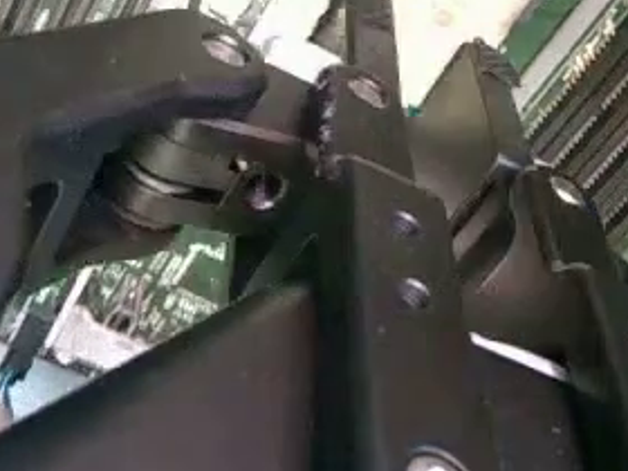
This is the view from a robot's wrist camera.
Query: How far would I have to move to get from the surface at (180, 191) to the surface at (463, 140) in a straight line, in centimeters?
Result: around 4.7 cm
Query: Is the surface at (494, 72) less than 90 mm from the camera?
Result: nope
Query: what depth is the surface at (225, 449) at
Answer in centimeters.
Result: around 6.8 cm
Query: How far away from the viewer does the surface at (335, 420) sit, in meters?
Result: around 0.070 m
